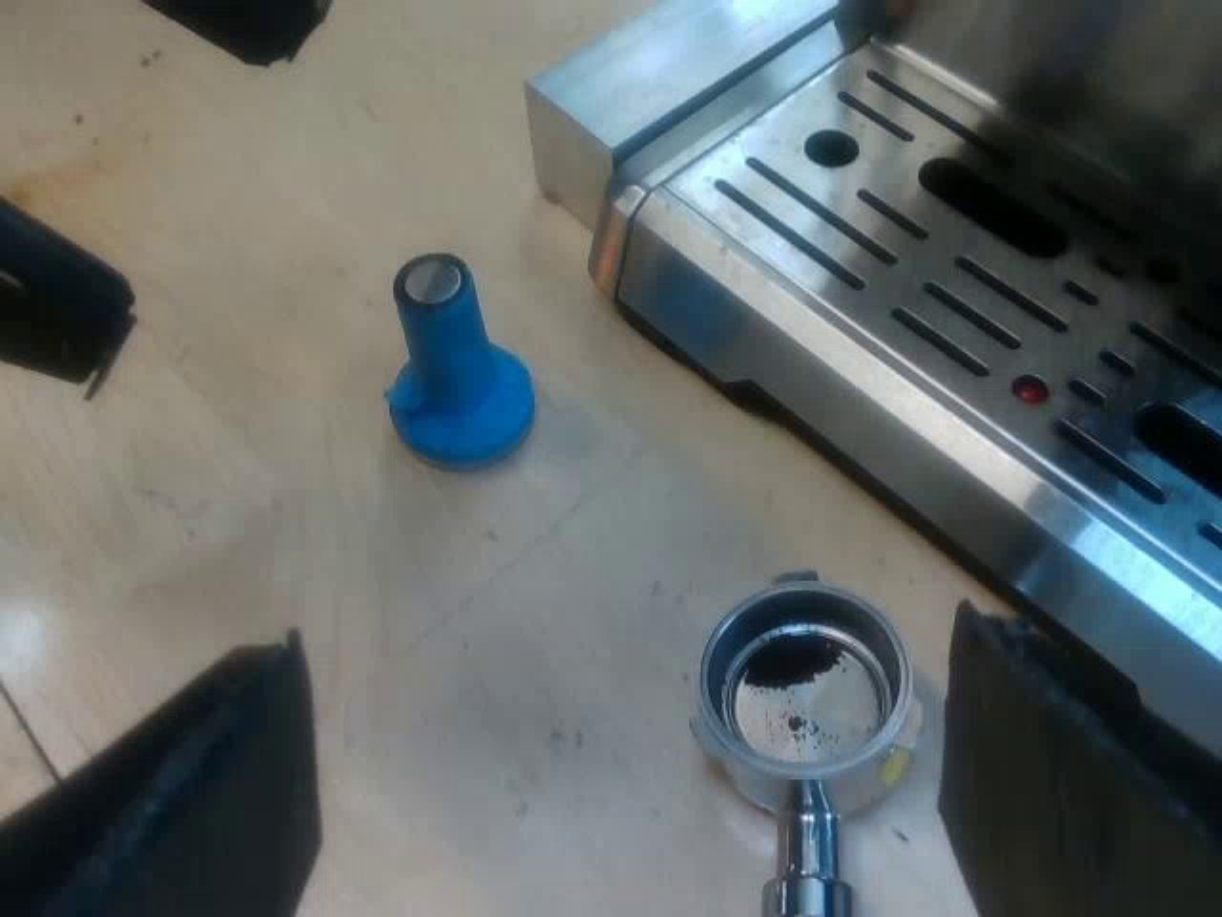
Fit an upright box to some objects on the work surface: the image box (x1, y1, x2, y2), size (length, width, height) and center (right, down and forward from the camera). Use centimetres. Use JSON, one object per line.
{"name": "blue coffee tamper", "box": [386, 254, 535, 470], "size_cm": [4.8, 3.7, 7.1], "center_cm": [-5.3, -2.9, 39.3]}

